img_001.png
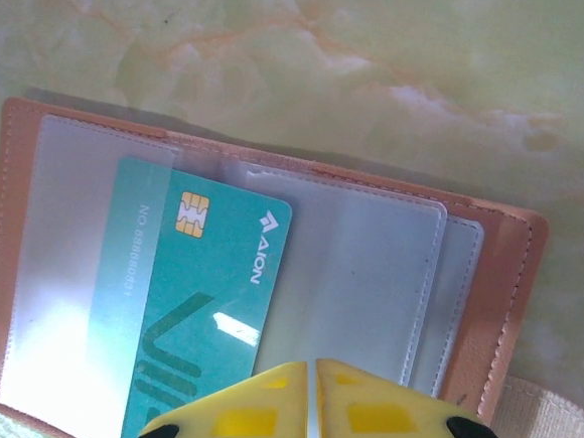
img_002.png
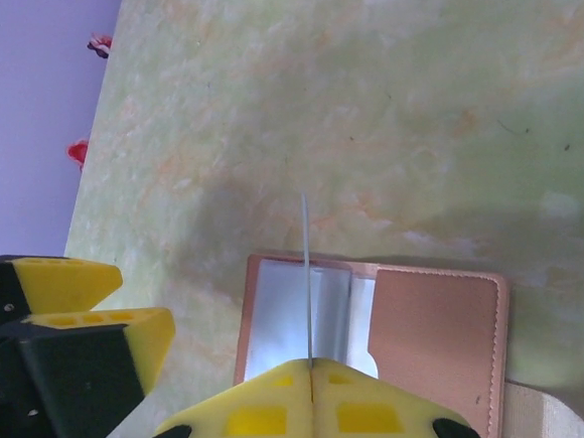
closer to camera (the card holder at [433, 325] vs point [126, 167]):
card holder at [433, 325]
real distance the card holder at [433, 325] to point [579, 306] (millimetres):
56
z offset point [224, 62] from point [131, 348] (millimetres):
174
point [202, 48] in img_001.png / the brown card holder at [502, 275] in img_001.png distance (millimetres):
103
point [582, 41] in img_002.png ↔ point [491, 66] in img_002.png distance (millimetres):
34
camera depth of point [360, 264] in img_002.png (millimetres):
203
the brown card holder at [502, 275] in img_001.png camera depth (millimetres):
96
